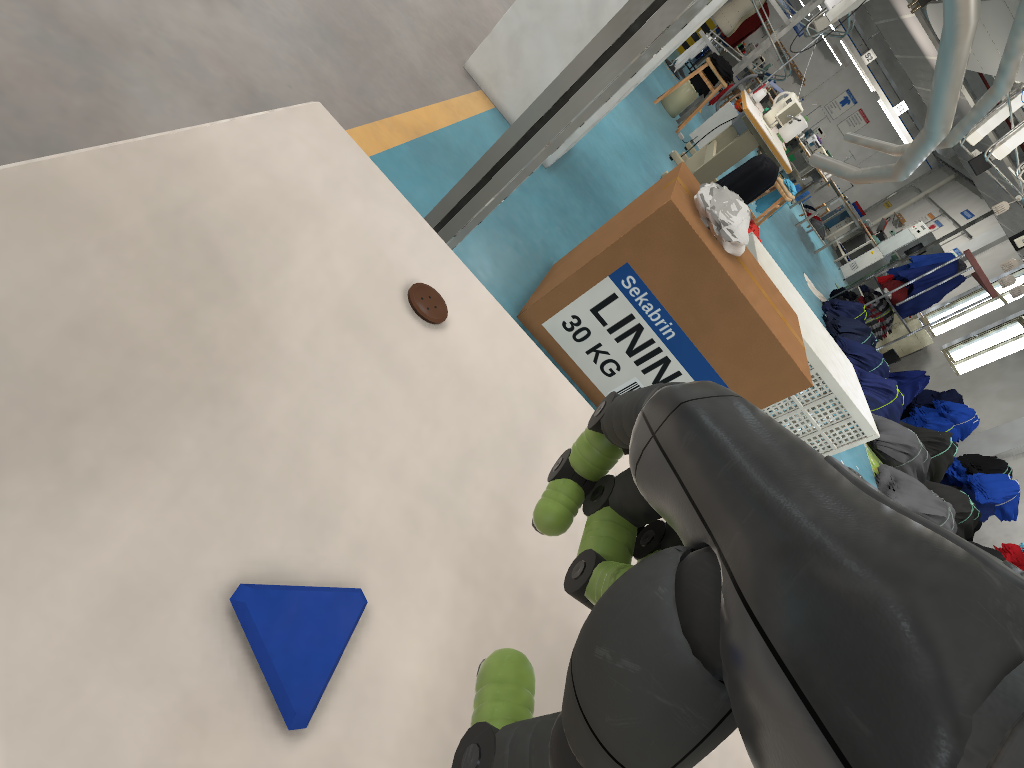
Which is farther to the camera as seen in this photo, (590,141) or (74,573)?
(590,141)

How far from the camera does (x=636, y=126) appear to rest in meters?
4.655

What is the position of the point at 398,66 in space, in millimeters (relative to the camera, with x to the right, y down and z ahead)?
(-438, -1225, 2142)

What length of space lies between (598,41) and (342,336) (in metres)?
0.501

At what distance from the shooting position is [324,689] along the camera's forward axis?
0.188 meters

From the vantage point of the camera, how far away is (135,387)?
196 millimetres

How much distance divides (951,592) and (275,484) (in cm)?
20.7

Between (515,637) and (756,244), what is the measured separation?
2822mm

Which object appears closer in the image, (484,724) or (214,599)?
(484,724)

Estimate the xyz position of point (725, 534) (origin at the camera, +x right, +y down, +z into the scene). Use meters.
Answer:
(0.035, 0.025, 0.091)

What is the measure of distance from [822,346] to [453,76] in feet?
6.932

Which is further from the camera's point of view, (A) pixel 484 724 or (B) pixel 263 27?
(B) pixel 263 27

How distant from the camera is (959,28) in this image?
399mm

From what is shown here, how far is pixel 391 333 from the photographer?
299 millimetres

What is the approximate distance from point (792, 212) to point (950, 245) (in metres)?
3.372

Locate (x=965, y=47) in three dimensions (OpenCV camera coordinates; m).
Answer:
(0.338, -0.251, 0.414)

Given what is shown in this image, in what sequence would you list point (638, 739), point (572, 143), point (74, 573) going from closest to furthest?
point (638, 739) < point (74, 573) < point (572, 143)

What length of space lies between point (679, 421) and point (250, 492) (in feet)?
0.532

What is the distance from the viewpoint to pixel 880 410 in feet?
19.253

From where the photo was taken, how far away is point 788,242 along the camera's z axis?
8307 millimetres

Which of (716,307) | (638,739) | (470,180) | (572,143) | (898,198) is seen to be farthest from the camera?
(898,198)

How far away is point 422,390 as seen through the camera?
29.5cm

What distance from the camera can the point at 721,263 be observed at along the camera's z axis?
1591 millimetres
